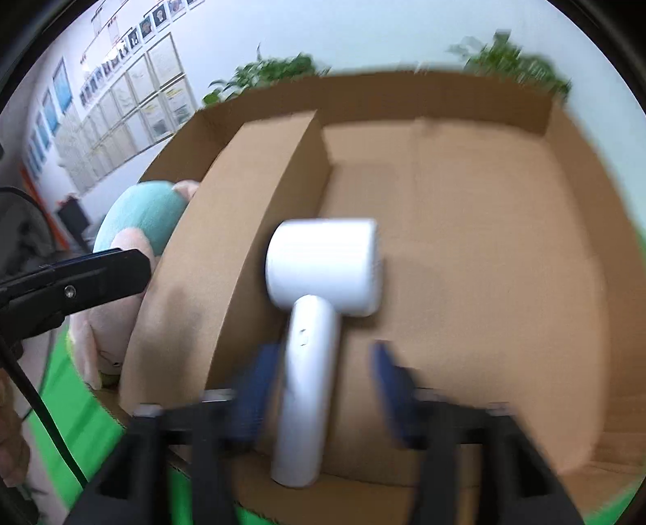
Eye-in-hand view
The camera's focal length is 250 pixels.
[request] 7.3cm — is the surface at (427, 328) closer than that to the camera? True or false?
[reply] False.
